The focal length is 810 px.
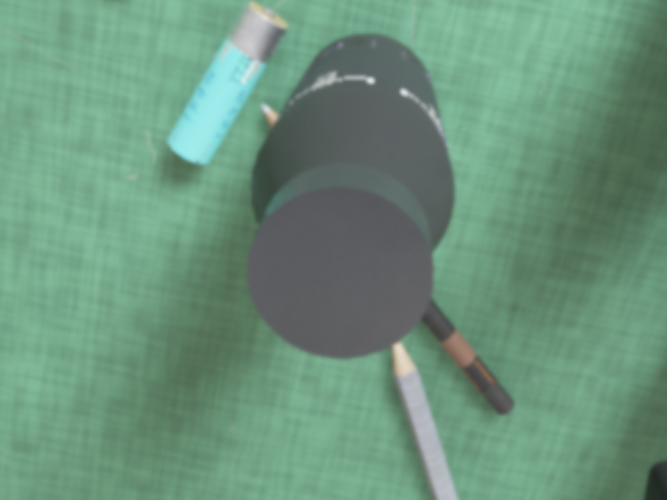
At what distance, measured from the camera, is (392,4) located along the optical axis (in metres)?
0.241

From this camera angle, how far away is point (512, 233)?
266mm

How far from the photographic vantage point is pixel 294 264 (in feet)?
0.426

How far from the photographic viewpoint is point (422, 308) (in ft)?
0.430

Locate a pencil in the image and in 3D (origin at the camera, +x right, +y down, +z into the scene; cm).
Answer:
[433, 463], at (3.6, 7.6, 29.3)

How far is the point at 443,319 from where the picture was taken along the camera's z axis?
0.273m

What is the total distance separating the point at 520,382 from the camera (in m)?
0.287

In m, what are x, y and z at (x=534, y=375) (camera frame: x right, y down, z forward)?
(0.071, 0.044, 0.286)

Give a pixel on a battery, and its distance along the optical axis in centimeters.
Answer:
(229,83), 23.9 centimeters

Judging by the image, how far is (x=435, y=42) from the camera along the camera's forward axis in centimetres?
24.4

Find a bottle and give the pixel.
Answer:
(349, 215)

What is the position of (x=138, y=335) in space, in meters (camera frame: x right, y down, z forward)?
(-0.067, 0.029, 0.290)

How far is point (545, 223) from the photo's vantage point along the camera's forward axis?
26.4cm
